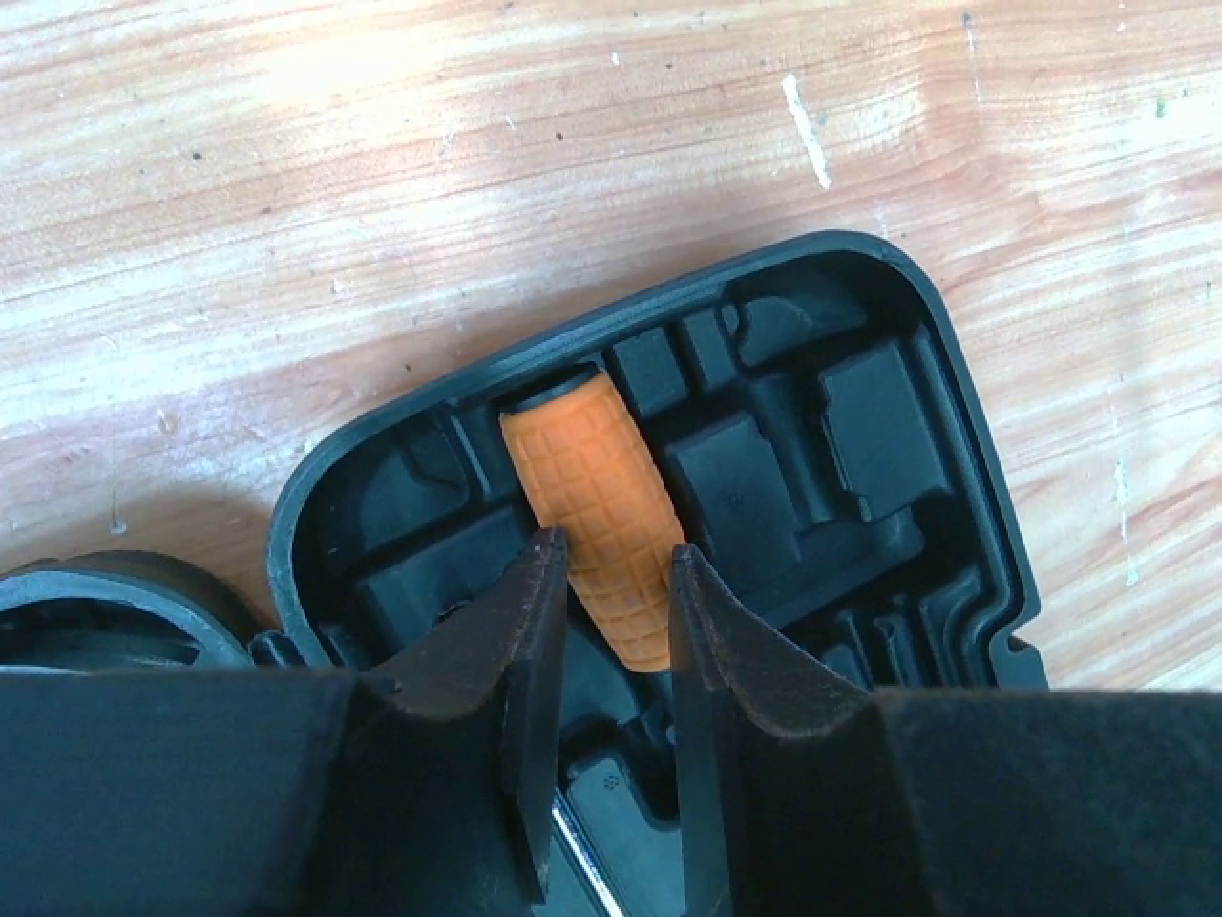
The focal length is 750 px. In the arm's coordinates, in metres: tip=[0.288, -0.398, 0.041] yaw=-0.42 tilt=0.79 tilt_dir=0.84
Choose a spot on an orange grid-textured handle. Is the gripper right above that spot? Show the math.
Orange grid-textured handle: at (583, 488)
Where the gripper would land: (619, 558)
Error right in the picture ≈ -0.009 m
Error up in the picture ≈ 0.015 m
Picture right, in the arm's axes = (cos(yaw), sin(yaw)) = (cos(-0.42), sin(-0.42)) = (0.913, -0.408)
Picture up, in the arm's axes = (-sin(yaw), cos(yaw)) = (0.408, 0.913)
Move = error right × picture right + error up × picture up = -0.009 × (0.913, -0.408) + 0.015 × (0.408, 0.913) = (-0.002, 0.017) m
Target = tip + move = (0.288, -0.398) + (-0.002, 0.017) = (0.286, -0.381) m
Distance to move = √((-0.002)² + 0.017²) = 0.017 m
Lined up (within 0.02 m)? 0.017 < 0.02, so yes
